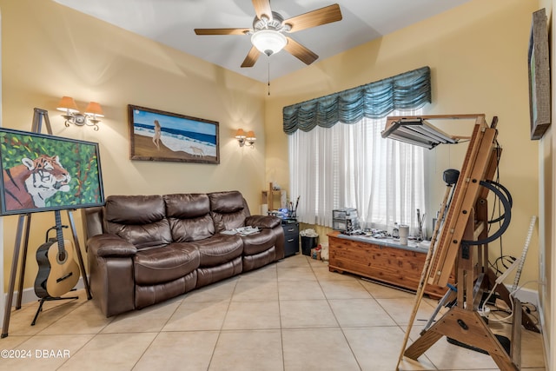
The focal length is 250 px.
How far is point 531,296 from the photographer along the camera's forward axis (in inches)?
91.9

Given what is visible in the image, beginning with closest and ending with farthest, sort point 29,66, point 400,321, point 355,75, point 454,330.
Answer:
point 454,330, point 400,321, point 29,66, point 355,75

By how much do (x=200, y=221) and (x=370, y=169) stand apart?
2.53m

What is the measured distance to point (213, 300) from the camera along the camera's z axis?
260cm

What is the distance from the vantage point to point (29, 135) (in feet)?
6.92

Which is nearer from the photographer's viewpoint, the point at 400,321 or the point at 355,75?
the point at 400,321

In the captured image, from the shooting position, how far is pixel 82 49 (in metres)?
2.92

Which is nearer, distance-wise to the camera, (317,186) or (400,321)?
(400,321)

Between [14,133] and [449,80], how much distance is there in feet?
13.8

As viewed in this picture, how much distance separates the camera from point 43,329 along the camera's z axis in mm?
2074

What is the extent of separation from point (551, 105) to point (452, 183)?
0.64 m

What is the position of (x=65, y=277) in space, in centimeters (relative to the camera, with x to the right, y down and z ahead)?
(-205, 89, 239)

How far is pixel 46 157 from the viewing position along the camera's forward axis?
7.25 feet

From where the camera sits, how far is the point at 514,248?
7.99 ft

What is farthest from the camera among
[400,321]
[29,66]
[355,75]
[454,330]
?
[355,75]

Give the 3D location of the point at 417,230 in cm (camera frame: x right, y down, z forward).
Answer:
(170, 55, 303)

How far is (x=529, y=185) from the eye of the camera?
7.68 ft

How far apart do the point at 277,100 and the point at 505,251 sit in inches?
157

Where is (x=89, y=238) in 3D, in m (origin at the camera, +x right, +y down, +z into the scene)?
(-1.99, 0.56, 2.63)

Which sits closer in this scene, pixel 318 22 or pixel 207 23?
pixel 318 22

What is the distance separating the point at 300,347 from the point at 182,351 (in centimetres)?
86

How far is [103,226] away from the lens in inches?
112

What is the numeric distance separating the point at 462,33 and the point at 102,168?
14.6ft
